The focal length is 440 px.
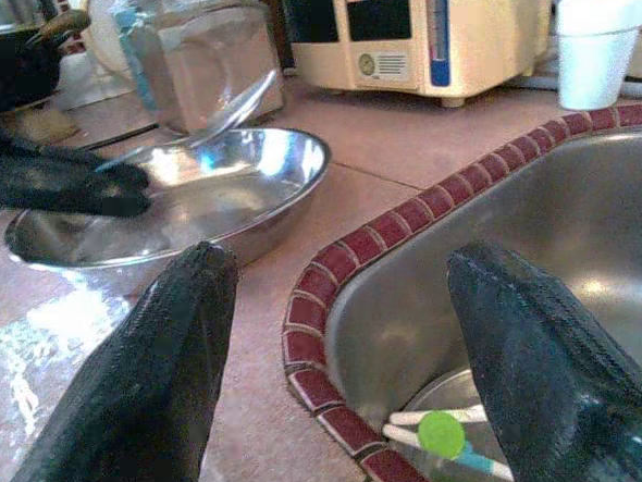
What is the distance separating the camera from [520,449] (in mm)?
74

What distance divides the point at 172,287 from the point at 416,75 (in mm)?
338

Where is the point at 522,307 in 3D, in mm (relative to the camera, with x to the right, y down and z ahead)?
(33, 11, 71)

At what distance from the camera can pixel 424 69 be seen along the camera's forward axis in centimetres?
35.2

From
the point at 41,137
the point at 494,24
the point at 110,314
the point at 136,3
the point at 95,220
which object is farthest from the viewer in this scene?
the point at 41,137

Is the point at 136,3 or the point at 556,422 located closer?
the point at 556,422

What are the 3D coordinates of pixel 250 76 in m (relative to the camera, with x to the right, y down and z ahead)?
(-0.068, -0.159, 0.416)

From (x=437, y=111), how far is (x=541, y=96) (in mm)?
88

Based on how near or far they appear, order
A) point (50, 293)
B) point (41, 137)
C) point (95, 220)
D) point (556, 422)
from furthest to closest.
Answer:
point (41, 137)
point (95, 220)
point (50, 293)
point (556, 422)

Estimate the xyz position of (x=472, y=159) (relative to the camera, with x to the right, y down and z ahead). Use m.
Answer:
(0.103, -0.056, 0.296)

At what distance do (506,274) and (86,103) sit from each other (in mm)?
900

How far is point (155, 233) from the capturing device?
26.6cm

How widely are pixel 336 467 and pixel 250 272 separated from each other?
11.2 cm

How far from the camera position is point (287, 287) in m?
0.204

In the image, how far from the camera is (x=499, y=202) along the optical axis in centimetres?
29.2

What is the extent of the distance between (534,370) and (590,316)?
1.2 cm

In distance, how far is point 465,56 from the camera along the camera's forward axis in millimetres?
330

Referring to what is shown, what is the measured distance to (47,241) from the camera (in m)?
0.237

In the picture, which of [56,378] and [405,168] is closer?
[56,378]

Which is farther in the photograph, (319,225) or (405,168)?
(405,168)

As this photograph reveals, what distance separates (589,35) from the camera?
30.3cm

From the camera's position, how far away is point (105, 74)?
79.8cm

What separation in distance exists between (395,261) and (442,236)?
0.134 feet
